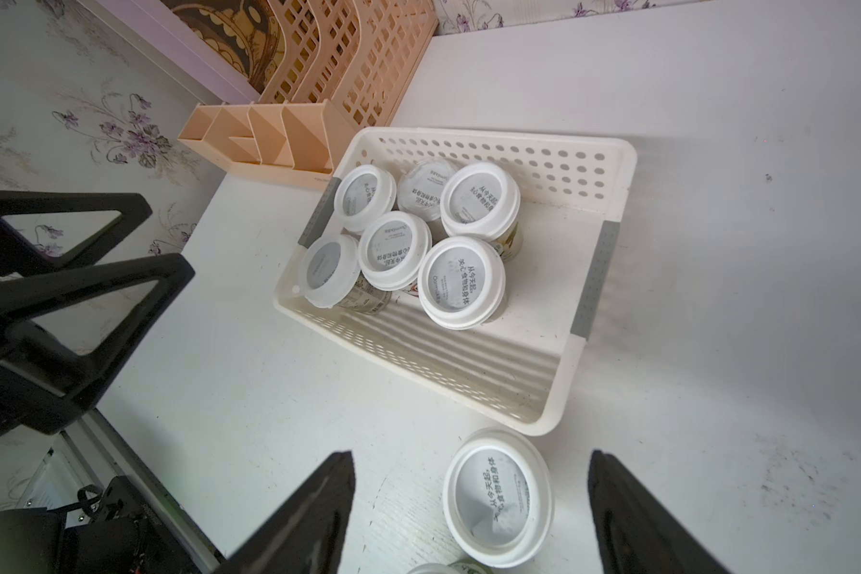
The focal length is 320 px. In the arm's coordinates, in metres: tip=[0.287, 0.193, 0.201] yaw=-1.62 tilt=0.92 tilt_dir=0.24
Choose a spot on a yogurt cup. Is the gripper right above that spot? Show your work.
Yogurt cup: at (496, 496)
Going straight down, the gripper lands at: (538, 452)
Error right in the image: about -0.032 m
Error up in the image: about -0.025 m
Image right, in the arm's axes = (cos(yaw), sin(yaw)) = (cos(-1.62), sin(-1.62)) = (-0.049, -0.999)
Image up, in the arm's axes = (-sin(yaw), cos(yaw)) = (0.999, -0.049)
Move = error right * image right + error up * image up = -0.032 * (-0.049, -0.999) + (-0.025) * (0.999, -0.049) = (-0.023, 0.033) m
Goal = tip + move = (0.287, 0.193) + (-0.023, 0.033) = (0.264, 0.226) m
Length of the move = sqrt((-0.023)^2 + 0.033^2) = 0.040 m
Lined up (within 0.02 m)? 0.040 >= 0.02, so no
